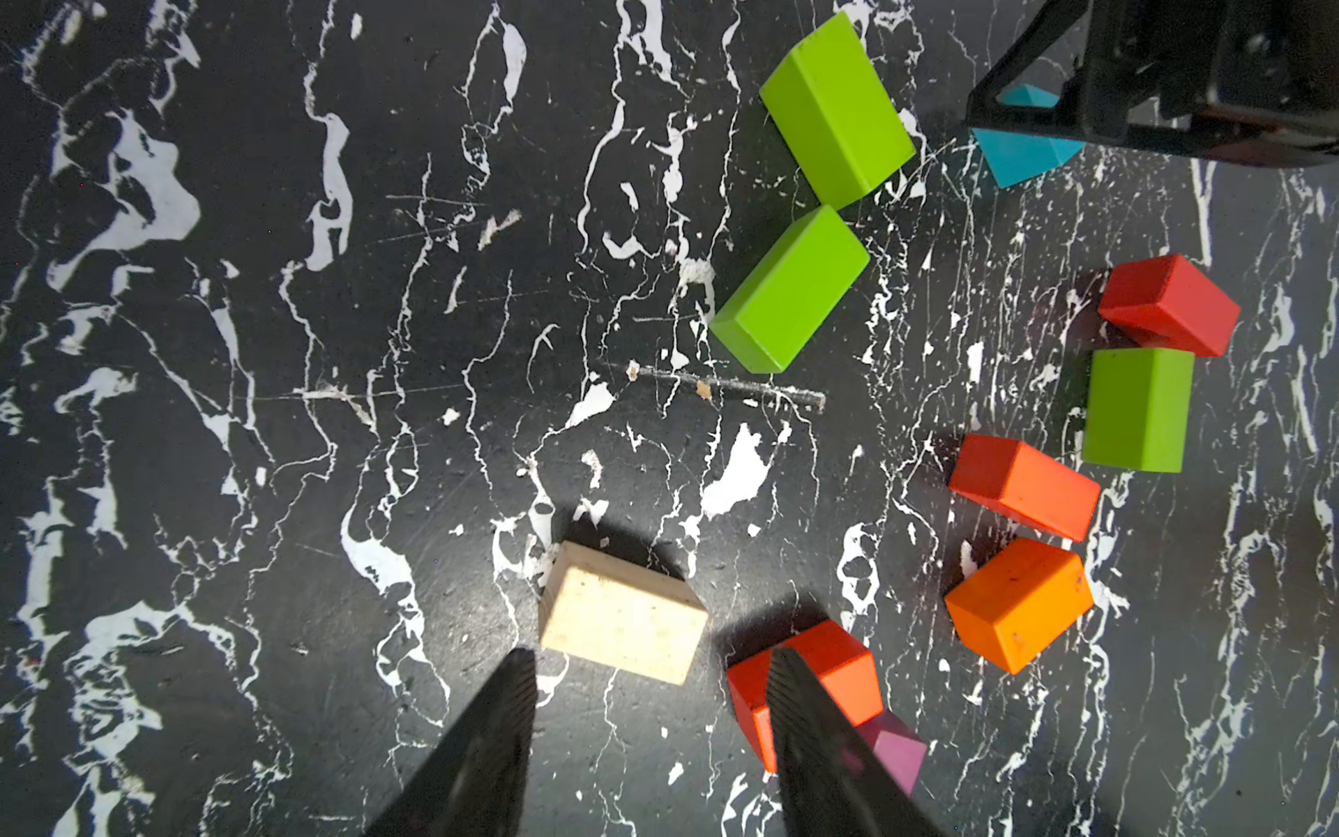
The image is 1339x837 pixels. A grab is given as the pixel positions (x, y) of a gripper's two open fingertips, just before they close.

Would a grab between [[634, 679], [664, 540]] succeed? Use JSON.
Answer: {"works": true}

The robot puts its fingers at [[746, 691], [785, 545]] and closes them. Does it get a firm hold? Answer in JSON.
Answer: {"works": false, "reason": "misses"}

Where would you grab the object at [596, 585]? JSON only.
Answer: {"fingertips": [[596, 672], [638, 528]]}

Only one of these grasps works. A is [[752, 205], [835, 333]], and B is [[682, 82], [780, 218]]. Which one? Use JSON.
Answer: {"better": "A", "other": "finger_hits_object"}

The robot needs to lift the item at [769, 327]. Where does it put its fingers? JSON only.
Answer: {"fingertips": [[721, 228], [835, 347]]}

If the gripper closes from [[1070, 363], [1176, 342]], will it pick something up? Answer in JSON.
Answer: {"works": false, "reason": "blocked"}

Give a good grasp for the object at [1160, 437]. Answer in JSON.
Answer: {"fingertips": [[1112, 332], [1126, 477]]}

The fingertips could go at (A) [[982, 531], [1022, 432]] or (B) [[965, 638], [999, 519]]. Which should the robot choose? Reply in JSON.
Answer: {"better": "A", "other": "finger_hits_object"}

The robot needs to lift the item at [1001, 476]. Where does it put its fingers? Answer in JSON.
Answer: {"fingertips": [[989, 533], [1023, 435]]}

